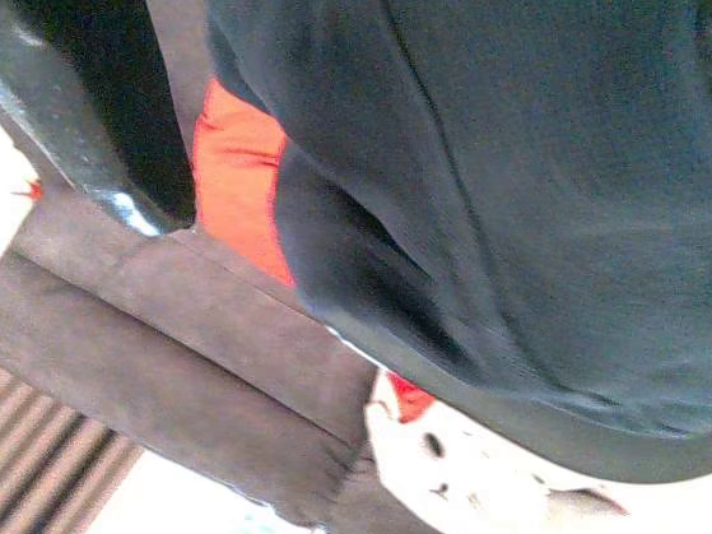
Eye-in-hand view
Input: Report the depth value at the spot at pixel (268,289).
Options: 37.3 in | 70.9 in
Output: 37.3 in
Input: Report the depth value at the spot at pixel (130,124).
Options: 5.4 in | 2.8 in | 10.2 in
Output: 2.8 in
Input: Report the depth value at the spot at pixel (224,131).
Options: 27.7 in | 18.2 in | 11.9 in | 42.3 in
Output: 27.7 in
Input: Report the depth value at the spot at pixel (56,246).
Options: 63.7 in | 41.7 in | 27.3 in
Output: 41.7 in
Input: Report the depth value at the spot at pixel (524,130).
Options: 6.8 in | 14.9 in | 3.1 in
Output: 3.1 in
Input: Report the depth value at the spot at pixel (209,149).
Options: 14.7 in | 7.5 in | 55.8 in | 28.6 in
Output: 28.6 in
